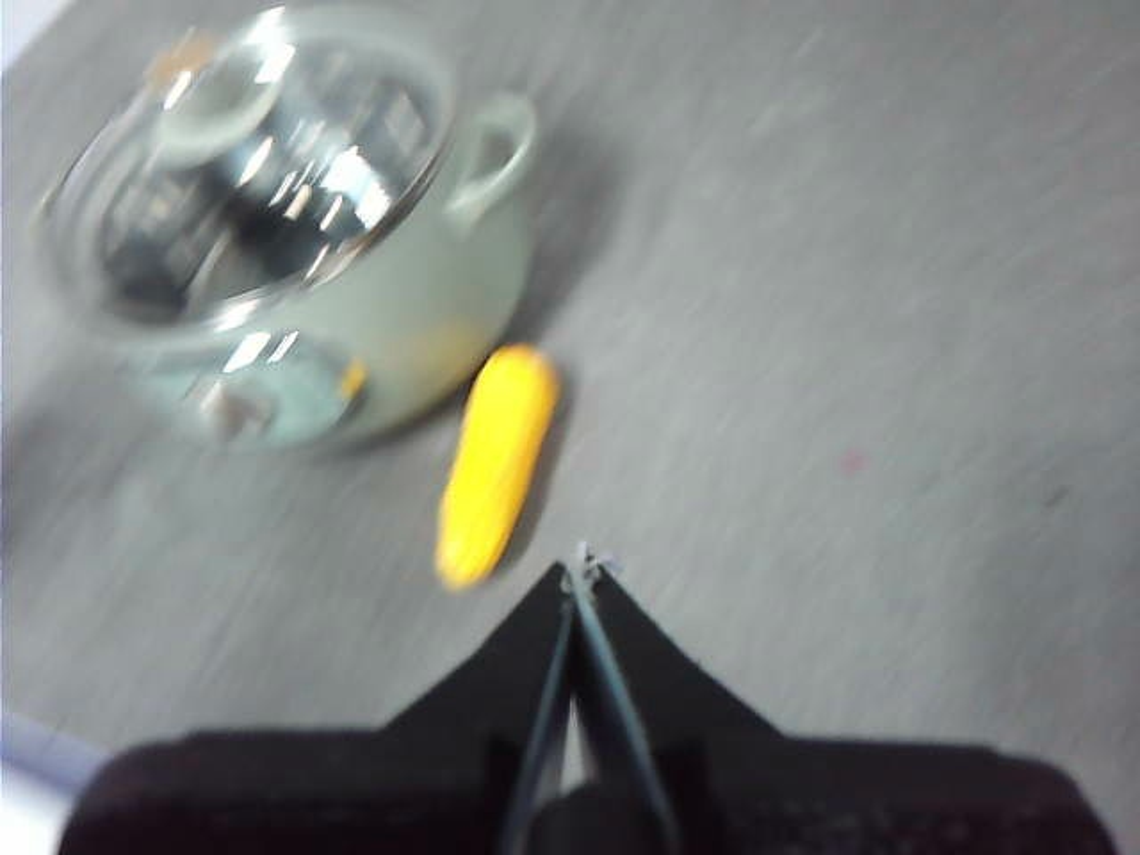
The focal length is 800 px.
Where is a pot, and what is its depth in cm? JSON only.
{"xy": [294, 239], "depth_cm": 50.2}
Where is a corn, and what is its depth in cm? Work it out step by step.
Position in the image: (512, 399)
Opposite edges: (456, 457), (529, 481)
Size in pixels = √((529 - 456)² + (481 - 457)²) = 77 px
True size ≈ 4.0 cm
Distance from the camera = focal length × true size / size in pixels = 800 × 4.0 / 77 = 41.6 cm
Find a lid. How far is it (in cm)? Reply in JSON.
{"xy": [271, 150], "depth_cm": 47.8}
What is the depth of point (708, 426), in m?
0.429
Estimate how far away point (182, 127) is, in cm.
40.1
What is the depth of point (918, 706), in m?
0.337
